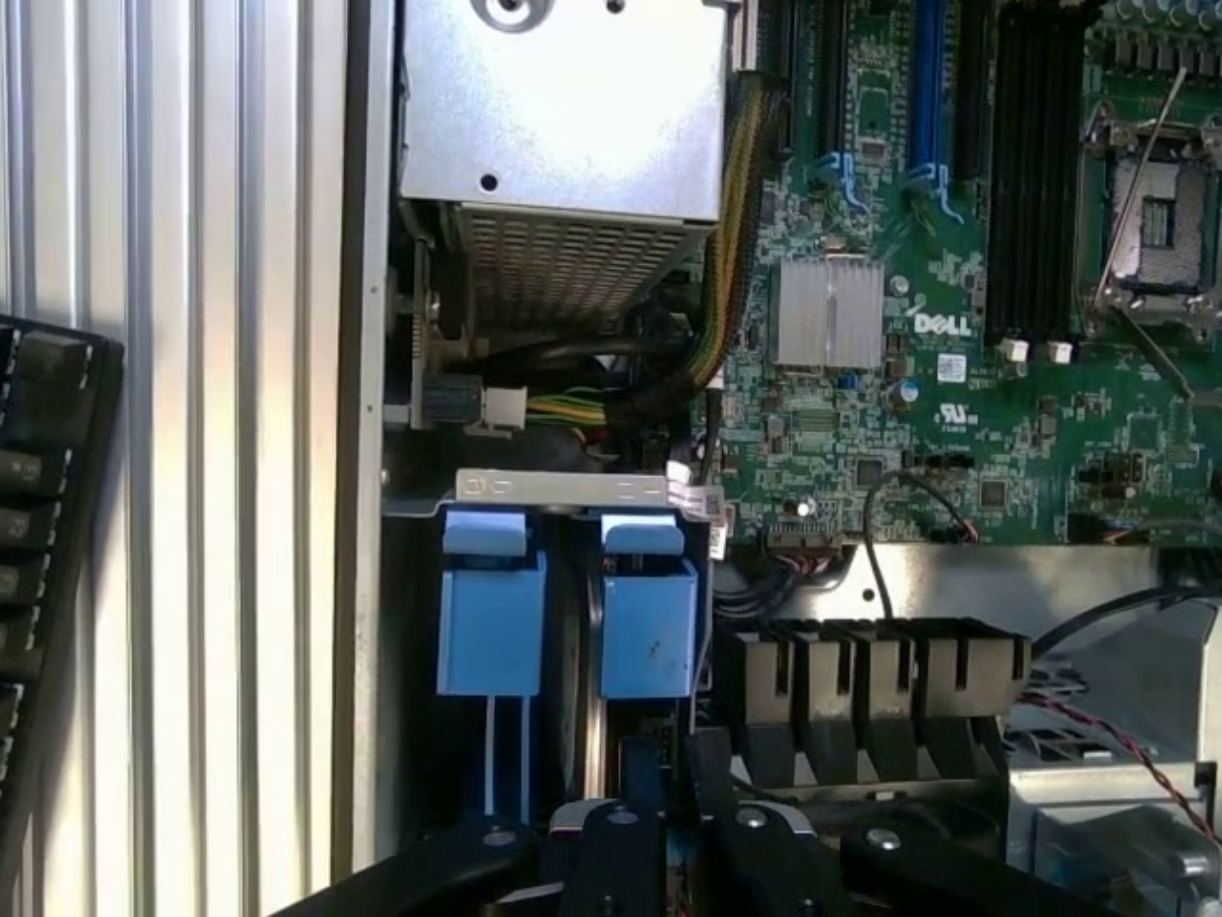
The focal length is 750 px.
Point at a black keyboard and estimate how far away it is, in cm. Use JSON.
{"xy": [62, 373], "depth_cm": 25.5}
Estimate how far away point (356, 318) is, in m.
0.136
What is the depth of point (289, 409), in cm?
29.7
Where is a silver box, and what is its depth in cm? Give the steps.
Position in the image: (562, 119)
Opposite edges: (403, 163), (720, 163)
Span in pixels = 720 − 403 = 317 px
Physical span ≈ 6.1 cm
Depth = focal length × physical span / span in pixels = 750 × 6.1 / 317 = 14.4 cm
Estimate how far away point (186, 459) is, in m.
0.291
